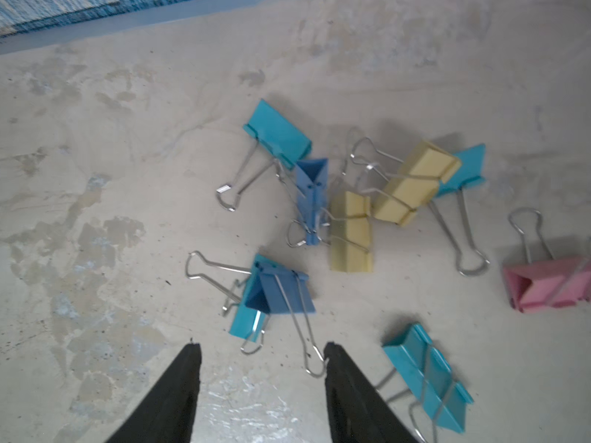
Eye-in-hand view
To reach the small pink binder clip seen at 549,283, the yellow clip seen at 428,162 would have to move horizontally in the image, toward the right.
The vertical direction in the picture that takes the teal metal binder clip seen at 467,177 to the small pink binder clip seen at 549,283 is down.
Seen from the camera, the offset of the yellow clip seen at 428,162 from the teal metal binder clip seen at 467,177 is 4 cm to the left, 0 cm up and 3 cm back.
